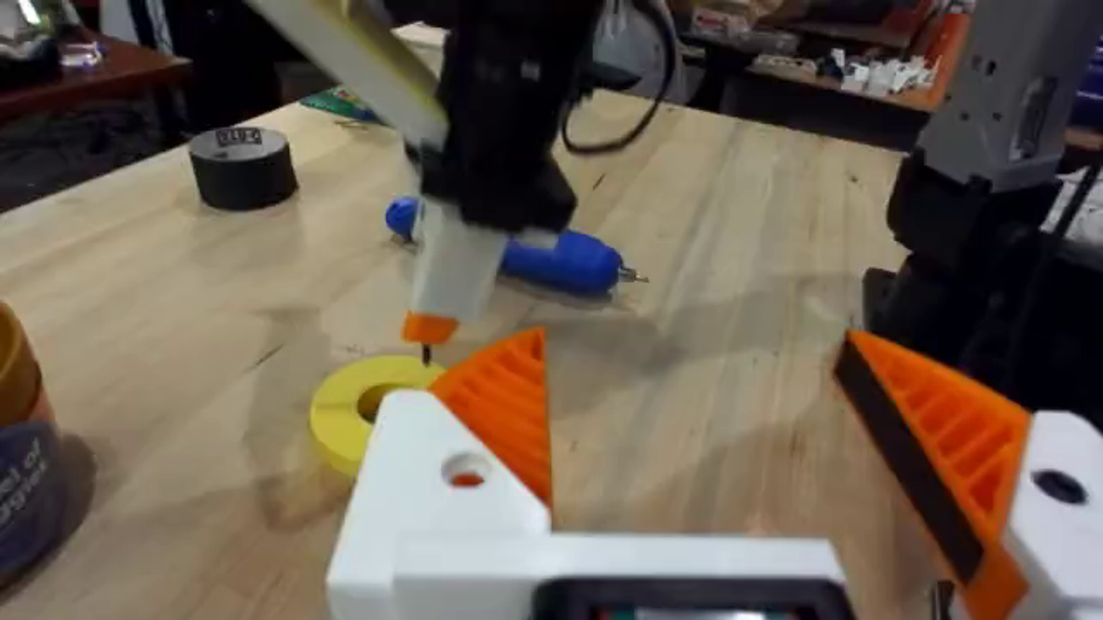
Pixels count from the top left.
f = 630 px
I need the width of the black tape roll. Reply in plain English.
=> roughly 8.3 cm
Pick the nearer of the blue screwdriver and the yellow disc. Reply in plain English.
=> The yellow disc.
